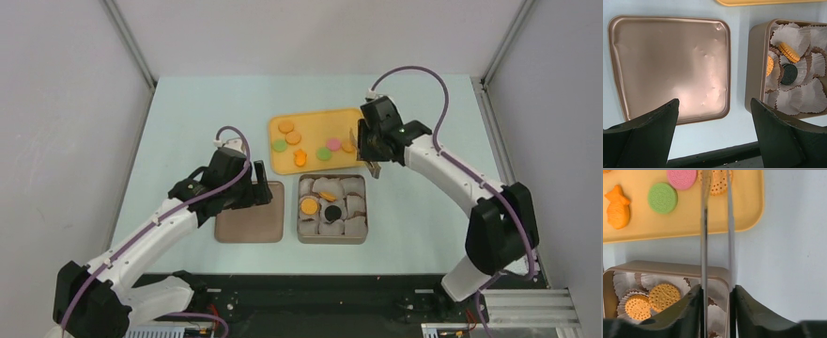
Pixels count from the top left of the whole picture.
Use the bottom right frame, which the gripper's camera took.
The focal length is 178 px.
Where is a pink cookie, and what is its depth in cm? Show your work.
Pixel: (682, 173)
Endpoints: (667, 174), (697, 174)
Size in pixels = 697 - 667 = 30 px
Actual size ~ 4.4 cm
Depth = focal length * actual size / size in pixels = 178 * 4.4 / 30 = 26.1 cm
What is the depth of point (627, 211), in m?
0.265
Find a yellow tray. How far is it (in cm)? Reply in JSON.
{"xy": [749, 212], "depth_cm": 25.1}
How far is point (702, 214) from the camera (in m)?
0.259
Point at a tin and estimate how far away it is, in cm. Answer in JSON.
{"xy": [663, 267], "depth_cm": 25.9}
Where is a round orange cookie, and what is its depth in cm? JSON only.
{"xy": [718, 176], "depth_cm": 23.7}
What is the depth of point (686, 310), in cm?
9.0
